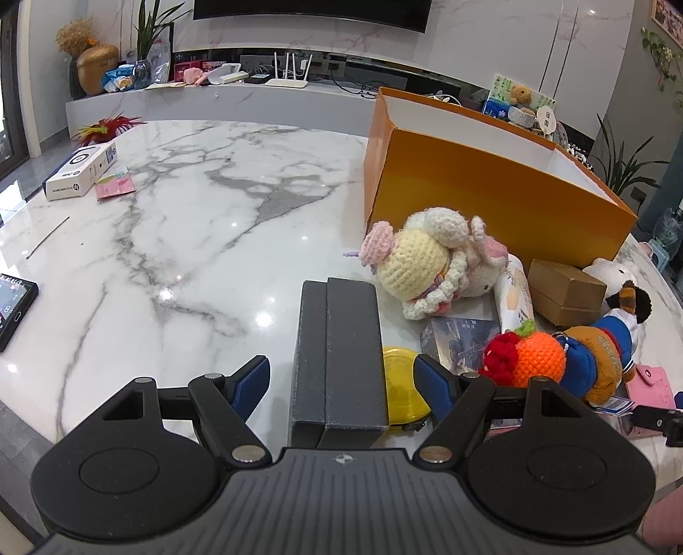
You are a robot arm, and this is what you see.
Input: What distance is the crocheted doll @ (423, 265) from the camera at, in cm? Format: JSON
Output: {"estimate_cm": 17.3}
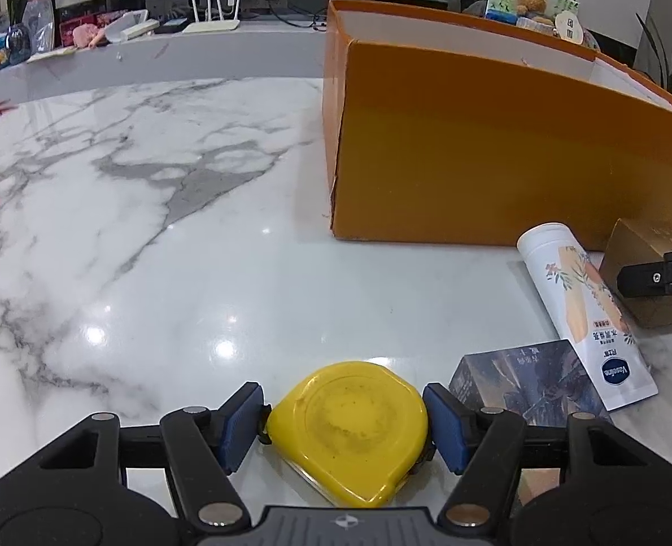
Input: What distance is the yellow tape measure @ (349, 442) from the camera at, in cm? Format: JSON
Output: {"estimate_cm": 11.4}
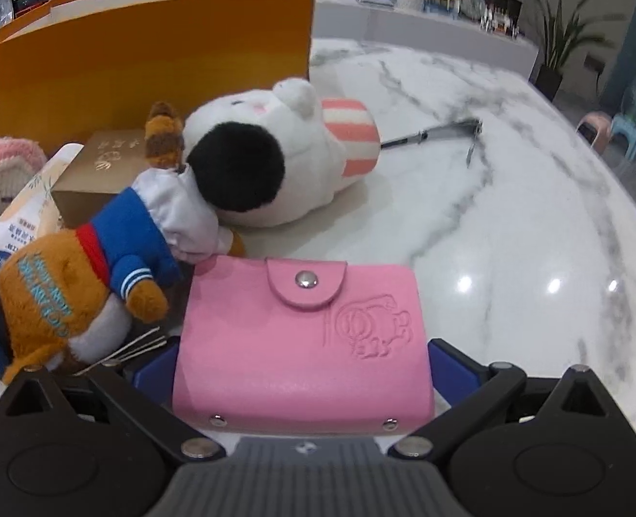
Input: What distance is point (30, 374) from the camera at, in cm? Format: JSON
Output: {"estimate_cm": 6.6}
